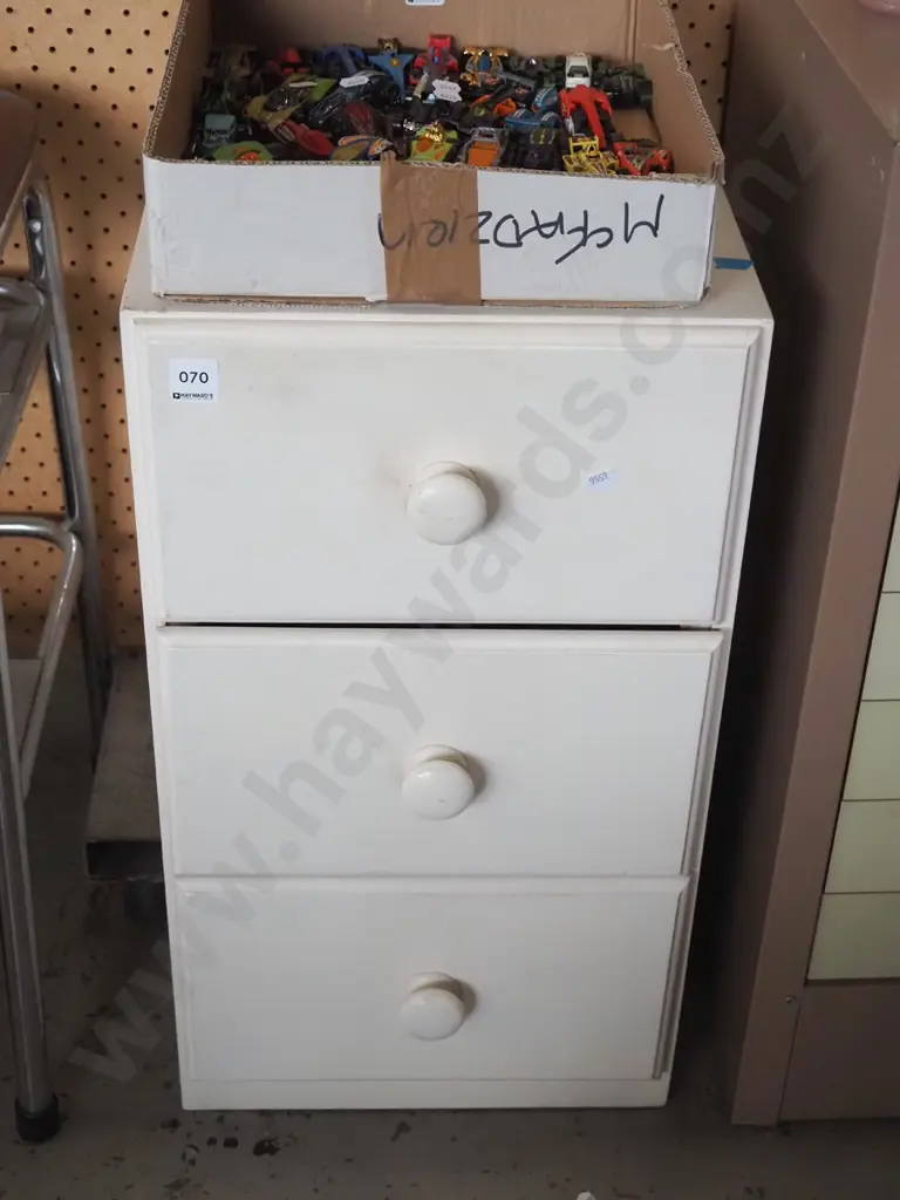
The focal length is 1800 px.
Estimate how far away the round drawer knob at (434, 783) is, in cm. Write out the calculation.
Edges: (438, 745), (438, 820)
Actual span ≈ 6.3 cm
Apparent span = 820 - 745 = 75 px
Depth = focal length · actual span / apparent span = 1800 · 6.3 / 75 = 151.2 cm
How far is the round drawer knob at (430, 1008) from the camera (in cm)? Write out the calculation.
Edges: (434, 974), (434, 1042)
Actual span ≈ 6.3 cm
Apparent span = 1042 - 974 = 68 px
Depth = focal length · actual span / apparent span = 1800 · 6.3 / 68 = 166.8 cm
